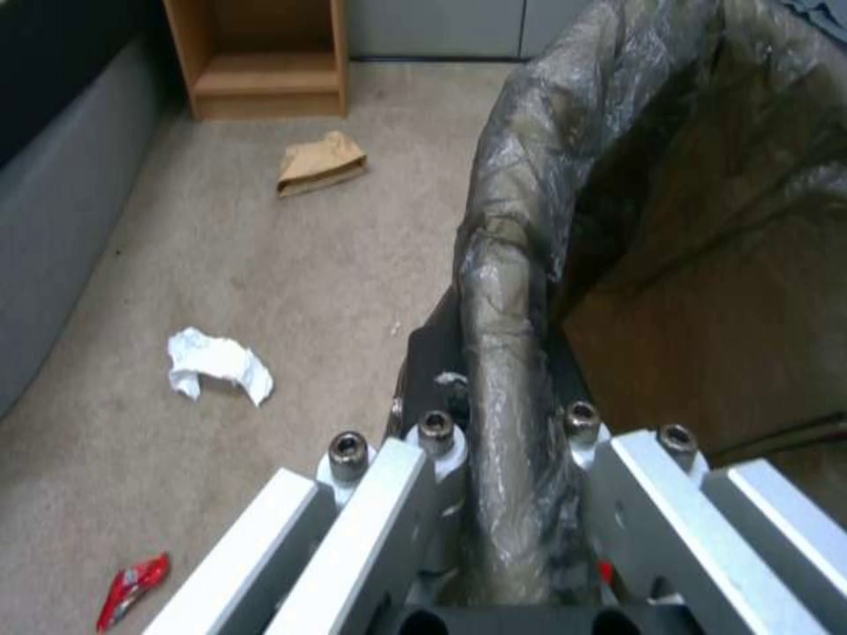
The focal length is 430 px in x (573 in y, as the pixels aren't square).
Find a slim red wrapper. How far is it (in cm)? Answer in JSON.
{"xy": [132, 587], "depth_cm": 47.6}
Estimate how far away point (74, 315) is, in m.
0.708
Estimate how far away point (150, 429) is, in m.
0.595
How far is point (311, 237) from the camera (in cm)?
85.1
